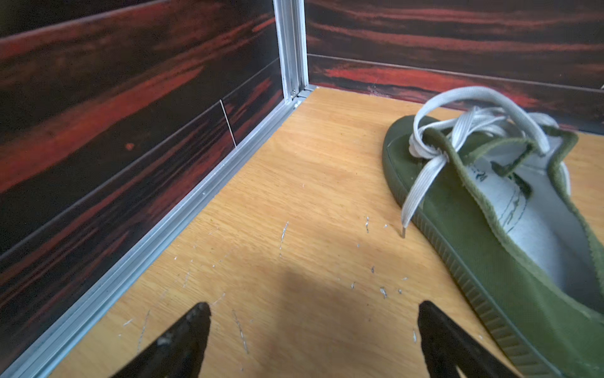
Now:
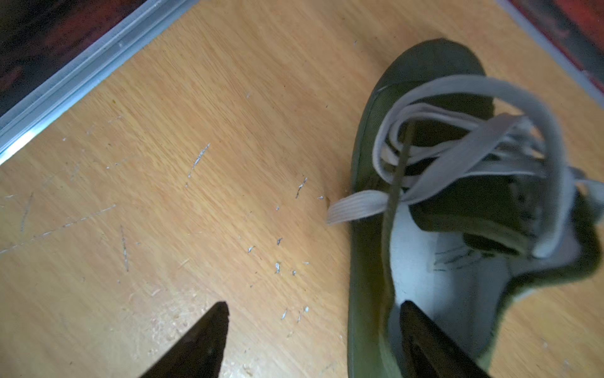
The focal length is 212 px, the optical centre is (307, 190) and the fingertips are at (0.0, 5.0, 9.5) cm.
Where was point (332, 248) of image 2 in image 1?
[417, 258]
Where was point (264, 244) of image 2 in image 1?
[362, 276]
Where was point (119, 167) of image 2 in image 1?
[223, 262]
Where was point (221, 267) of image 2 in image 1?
[335, 312]
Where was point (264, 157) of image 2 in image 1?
[330, 215]
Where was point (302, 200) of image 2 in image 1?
[373, 233]
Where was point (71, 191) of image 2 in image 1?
[184, 297]
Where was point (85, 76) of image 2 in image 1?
[183, 215]
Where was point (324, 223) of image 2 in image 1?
[399, 241]
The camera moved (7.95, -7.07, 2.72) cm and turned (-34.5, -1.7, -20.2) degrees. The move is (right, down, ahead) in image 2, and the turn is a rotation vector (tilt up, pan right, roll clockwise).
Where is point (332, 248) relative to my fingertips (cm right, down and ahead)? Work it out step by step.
Match in image 1: (417, 258)
Lens distortion: small
With the camera's turn undone = (417, 258) rotated by (34.5, 1.7, 20.2) degrees = (412, 163)
Parallax in y = 163 − 248 = -85 px
Pixels from centre = 163 − 190 = -27 px
Depth = (focal length × move down − pixels from centre × move ahead) / parallax = (212 × (-7.07) − (-27) × 2.72) / (-85) = (-1498.84 − (-73.44)) / (-85) = -1425.4 / (-85) = 16.8 cm
Right of the camera ≈ 2.0 cm
Down from the camera ≈ 4.3 cm
Offset = (right, down, depth) − fingertips = (2.0, 4.3, 16.8) − (0.0, 5.0, 9.5) = (2.0, -0.7, 7.3) cm
Between the fingers? no
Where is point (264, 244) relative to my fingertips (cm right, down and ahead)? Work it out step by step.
Match in image 1: (362, 276)
Lens distortion: small
With the camera's turn undone = (362, 276) rotated by (34.5, 1.7, 20.2) degrees = (355, 160)
Parallax in x = 355 − 264 = 91 px
Pixels from centre = 355 − 307 = 48 px
Depth = (focal length × move right − pixels from centre × move ahead) / parallax = (212 × 7.95 − 48 × 2.72) / 91 = (1685.4 − 130.56) / 91 = 1554.84 / 91 = 17.1 cm
Right of the camera ≈ -3.5 cm
Down from the camera ≈ 4.0 cm
Offset = (right, down, depth) − fingertips = (-3.5, 4.0, 17.1) − (0.0, 5.0, 9.5) = (-3.5, -1.0, 7.6) cm
Between the fingers? no
